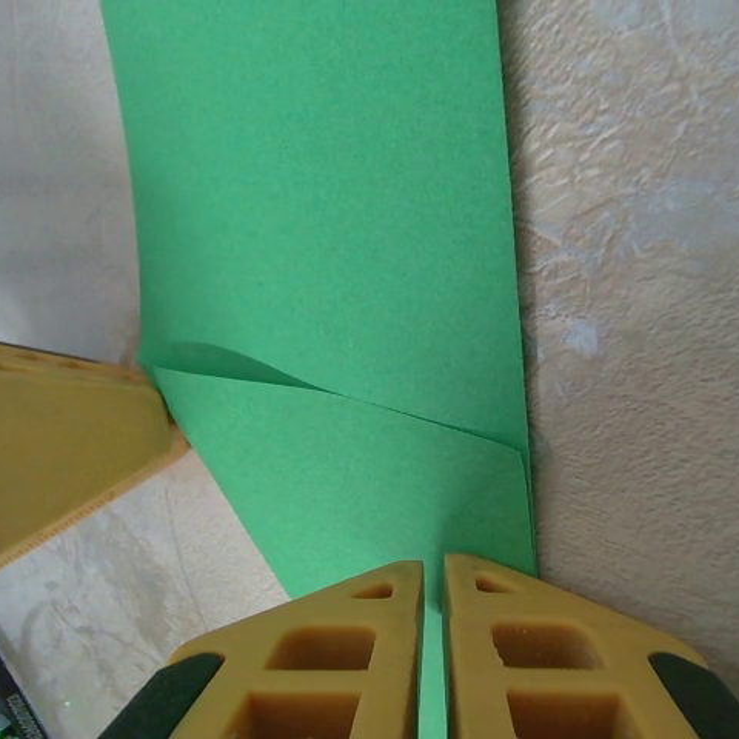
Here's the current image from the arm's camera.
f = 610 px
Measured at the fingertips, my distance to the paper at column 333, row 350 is 40 millimetres.
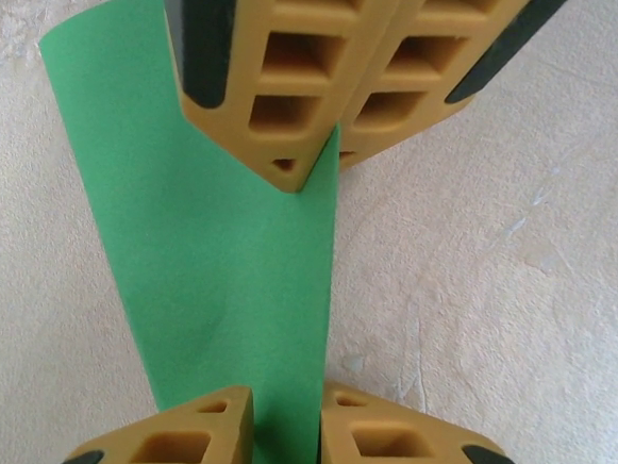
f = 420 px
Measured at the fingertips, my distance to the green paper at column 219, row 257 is 39 millimetres.
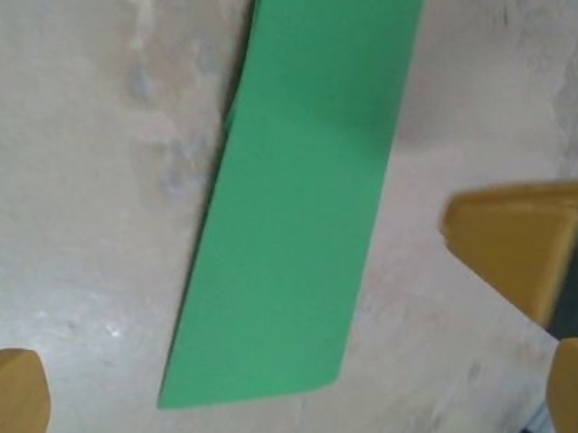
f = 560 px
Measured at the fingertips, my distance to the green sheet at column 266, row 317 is 126 millimetres.
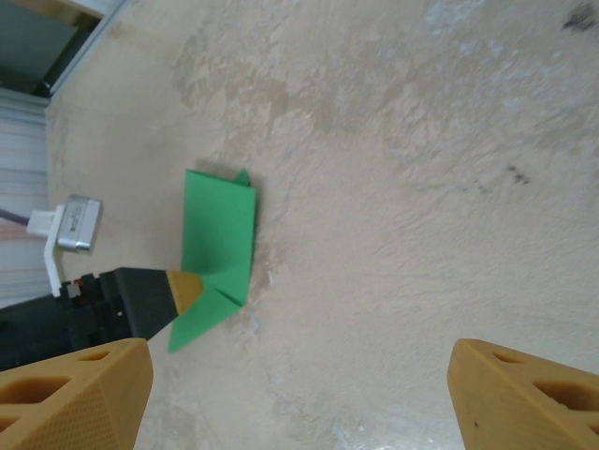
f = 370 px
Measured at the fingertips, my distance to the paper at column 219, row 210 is 243 millimetres.
